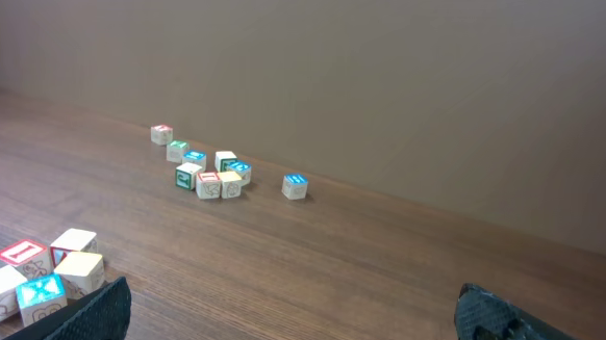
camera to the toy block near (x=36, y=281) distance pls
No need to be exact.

Roughly 271 millimetres.

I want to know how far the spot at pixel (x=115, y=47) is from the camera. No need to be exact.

679 millimetres or so.

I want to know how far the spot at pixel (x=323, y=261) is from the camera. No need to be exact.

Close to 416 millimetres.

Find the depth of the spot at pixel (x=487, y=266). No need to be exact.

Roughly 471 millimetres.

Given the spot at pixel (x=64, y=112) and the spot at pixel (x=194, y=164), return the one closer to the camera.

the spot at pixel (x=194, y=164)

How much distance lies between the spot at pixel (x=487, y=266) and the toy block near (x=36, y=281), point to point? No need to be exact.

520 millimetres or so.

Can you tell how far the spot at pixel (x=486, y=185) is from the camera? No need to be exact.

577 millimetres, roughly.

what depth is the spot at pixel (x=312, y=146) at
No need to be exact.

Maybe 638 millimetres.

